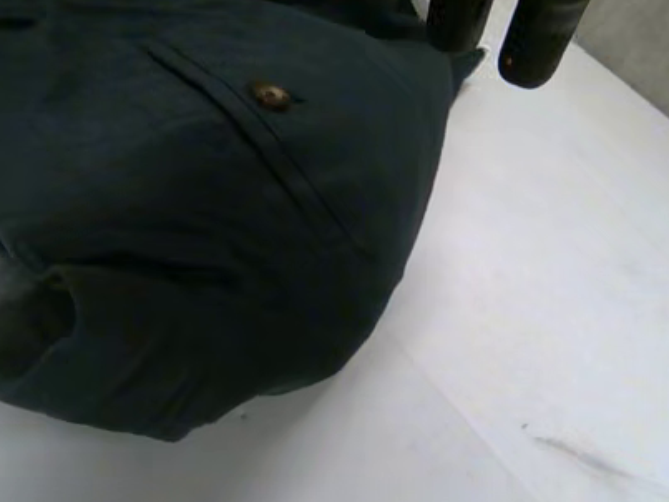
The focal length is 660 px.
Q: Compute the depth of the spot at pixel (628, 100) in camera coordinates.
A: 64.4 centimetres
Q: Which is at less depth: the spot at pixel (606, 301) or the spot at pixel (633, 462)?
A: The spot at pixel (633, 462)
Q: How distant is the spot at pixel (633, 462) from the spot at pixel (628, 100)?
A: 46.3 centimetres
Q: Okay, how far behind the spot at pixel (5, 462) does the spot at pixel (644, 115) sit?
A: 48.0 centimetres
